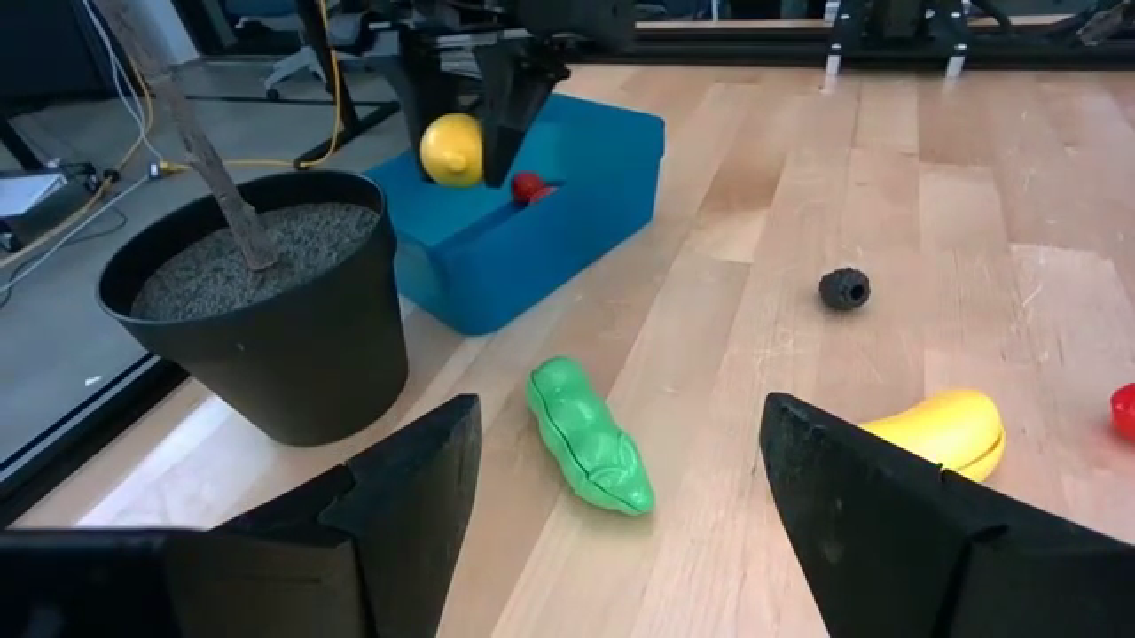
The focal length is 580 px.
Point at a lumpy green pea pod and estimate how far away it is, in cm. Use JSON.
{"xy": [593, 449], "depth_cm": 22.8}
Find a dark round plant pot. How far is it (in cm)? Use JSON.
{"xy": [297, 355], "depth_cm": 23.3}
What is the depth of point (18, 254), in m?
2.359
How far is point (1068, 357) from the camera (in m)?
0.269
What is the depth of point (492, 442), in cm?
26.9
